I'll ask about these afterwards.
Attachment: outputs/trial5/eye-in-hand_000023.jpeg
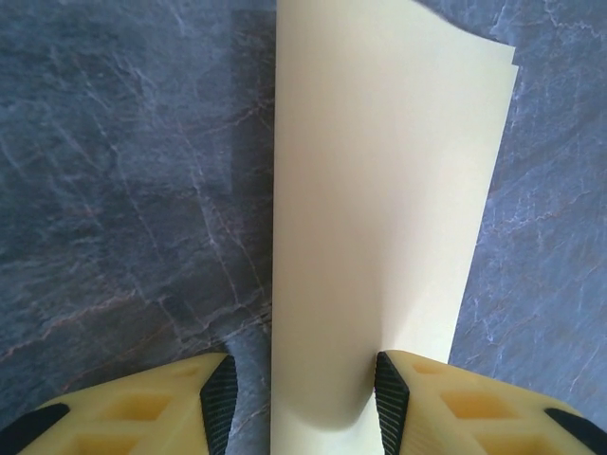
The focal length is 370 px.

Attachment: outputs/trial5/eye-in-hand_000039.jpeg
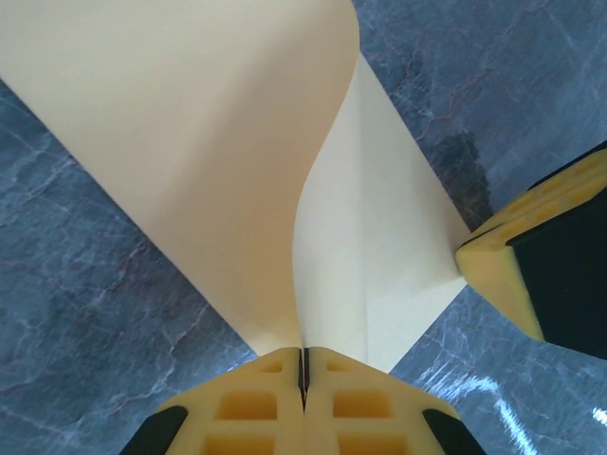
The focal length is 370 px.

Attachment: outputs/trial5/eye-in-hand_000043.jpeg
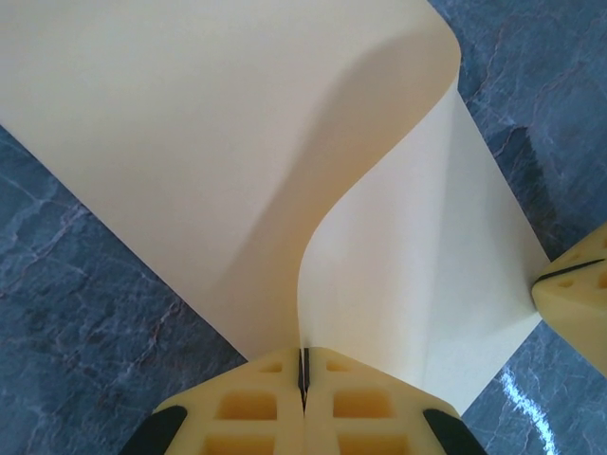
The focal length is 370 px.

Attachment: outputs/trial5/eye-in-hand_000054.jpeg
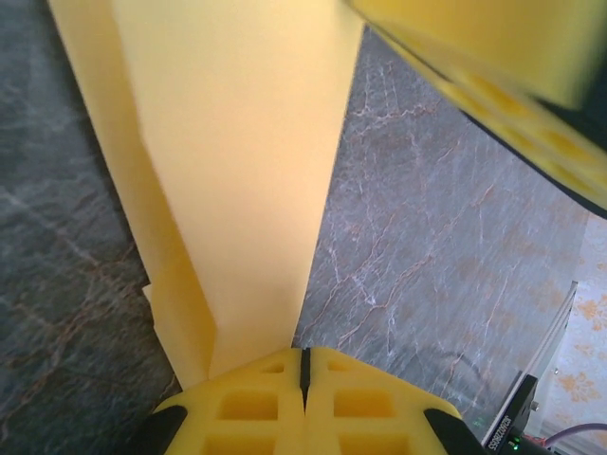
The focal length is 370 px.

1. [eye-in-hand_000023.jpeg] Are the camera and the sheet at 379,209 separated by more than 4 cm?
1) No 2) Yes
2)
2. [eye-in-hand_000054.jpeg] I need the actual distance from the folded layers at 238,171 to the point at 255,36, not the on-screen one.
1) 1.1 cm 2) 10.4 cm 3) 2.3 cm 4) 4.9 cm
3)
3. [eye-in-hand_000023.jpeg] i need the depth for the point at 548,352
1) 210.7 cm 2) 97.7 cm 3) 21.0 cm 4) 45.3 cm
3)
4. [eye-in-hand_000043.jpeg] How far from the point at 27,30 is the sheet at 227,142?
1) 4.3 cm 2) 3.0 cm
1)
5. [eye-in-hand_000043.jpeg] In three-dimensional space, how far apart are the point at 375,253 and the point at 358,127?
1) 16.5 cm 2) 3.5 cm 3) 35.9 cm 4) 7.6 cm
2)
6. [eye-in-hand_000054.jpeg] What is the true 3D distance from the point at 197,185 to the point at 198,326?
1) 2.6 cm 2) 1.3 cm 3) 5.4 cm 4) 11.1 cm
1)
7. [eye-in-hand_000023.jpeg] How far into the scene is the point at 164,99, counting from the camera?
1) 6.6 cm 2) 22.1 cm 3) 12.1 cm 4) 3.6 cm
1)
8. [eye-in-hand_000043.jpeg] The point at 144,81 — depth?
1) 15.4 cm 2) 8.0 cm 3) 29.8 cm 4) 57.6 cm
2)
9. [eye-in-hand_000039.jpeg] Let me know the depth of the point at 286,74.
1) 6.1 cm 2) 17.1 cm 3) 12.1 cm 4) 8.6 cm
3)
